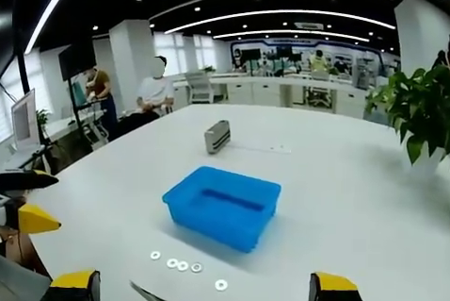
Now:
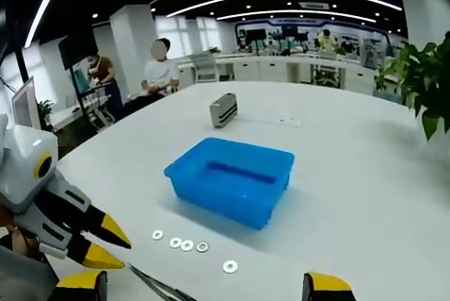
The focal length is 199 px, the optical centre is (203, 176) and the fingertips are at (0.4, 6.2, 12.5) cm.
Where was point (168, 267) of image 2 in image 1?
[165, 285]
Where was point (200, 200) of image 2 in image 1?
[194, 225]
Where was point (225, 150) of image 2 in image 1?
[218, 179]
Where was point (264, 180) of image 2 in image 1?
[253, 208]
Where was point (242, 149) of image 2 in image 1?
[234, 179]
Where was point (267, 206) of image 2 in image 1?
[255, 232]
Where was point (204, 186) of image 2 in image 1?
[198, 212]
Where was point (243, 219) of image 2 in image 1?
[232, 243]
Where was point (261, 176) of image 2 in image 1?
[250, 204]
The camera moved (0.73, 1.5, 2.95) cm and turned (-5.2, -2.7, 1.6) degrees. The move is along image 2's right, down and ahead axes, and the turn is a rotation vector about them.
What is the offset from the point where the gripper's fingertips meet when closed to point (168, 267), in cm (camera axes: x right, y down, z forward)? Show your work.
Match in image 1: (165, 285)
Lens distortion: too large to triangulate
Depth: about 22.1 cm
Right of the camera: about -4.3 cm
Down from the camera: about 11.1 cm
From the fingertips = (right, down, depth) - fingertips = (-4.3, 11.1, 22.1) - (0.4, 6.2, 12.5) = (-4.7, 4.9, 9.6) cm
If I closed now, would that point be between the fingertips? no
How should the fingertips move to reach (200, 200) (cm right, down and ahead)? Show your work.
Match in image 1: (194, 225)
Lens distortion: small
Without the rotation = (194, 225) rotated by (5.2, 2.7, -1.6) degrees = (205, 206)
Shift in y = 206 - 200 = 6 px, too small to triangulate
Depth: about 28.4 cm
Right of the camera = (x - centre x) * depth / focal length = (200 - 203) * 28.4 / 199 = -0.4 cm
Down from the camera = (y - centre y) * depth / focal length = (200 - 176) * 28.4 / 199 = 3.4 cm
From the fingertips = (right, down, depth) - fingertips = (-0.4, 3.4, 28.4) - (0.4, 6.2, 12.5) = (-0.8, -2.8, 15.9) cm
If I closed now, would that point be between the fingertips? no
